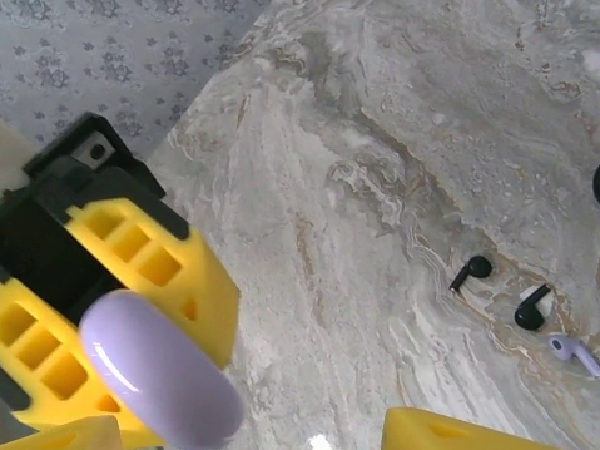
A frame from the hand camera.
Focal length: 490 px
To bring the lilac earbud near (565, 347) toward the lilac disc, should the gripper drag it rightward in the image? Answer in JSON.
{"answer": "no"}
If a marble started at the lilac disc and rolled straight toward the left edge of the photo, would it cross the photo's centre line? Answer in JSON.
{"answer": "no"}
Suppose you skip the lilac earbud near (565, 347) except when it is farther from the camera than the lilac disc. Do you skip the lilac earbud near (565, 347)? Answer in JSON.
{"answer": "no"}
If the lilac earbud near (565, 347) and the lilac disc swapped places, would the lilac earbud near (565, 347) look smaller to the camera afterward? Answer in JSON.
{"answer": "no"}
